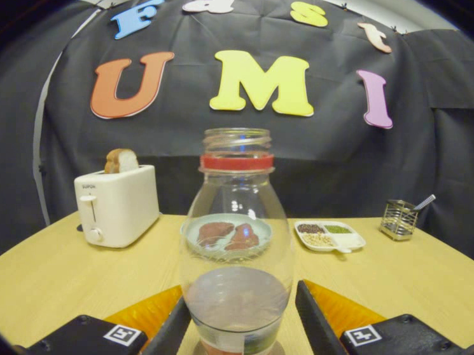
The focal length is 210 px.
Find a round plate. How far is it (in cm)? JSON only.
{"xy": [216, 253], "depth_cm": 8.9}
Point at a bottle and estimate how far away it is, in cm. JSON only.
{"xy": [235, 232], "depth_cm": 8.9}
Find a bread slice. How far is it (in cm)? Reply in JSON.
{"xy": [122, 159], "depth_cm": 38.2}
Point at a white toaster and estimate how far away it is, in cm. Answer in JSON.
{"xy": [116, 196], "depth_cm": 32.1}
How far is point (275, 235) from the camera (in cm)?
9.5
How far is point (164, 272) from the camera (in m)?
0.30
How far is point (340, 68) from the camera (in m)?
0.58
